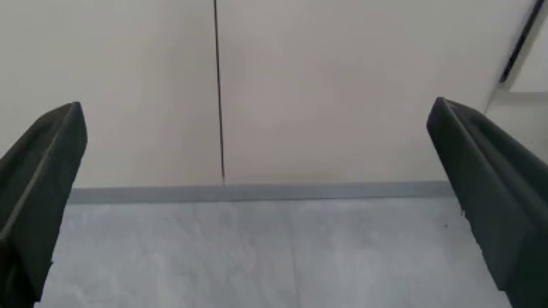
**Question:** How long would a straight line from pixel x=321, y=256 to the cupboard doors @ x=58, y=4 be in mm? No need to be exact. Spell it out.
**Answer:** six hundred twenty-five millimetres

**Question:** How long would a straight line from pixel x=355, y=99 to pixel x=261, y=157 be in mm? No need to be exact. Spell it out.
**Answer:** one hundred ninety-one millimetres

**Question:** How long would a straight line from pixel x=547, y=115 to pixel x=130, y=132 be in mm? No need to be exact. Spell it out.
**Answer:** six hundred eighty-six millimetres

